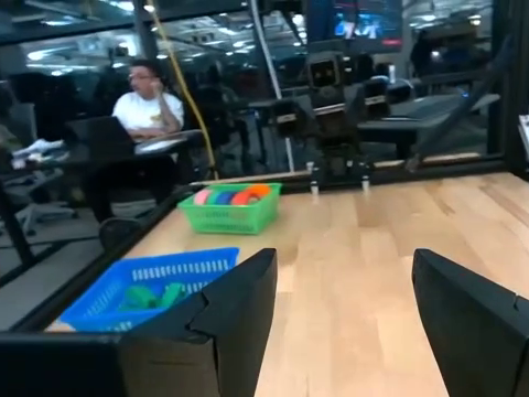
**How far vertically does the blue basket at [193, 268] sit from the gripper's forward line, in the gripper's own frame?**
Down 165 mm.

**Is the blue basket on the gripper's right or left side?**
Left.

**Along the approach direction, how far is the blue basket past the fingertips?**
277 mm.

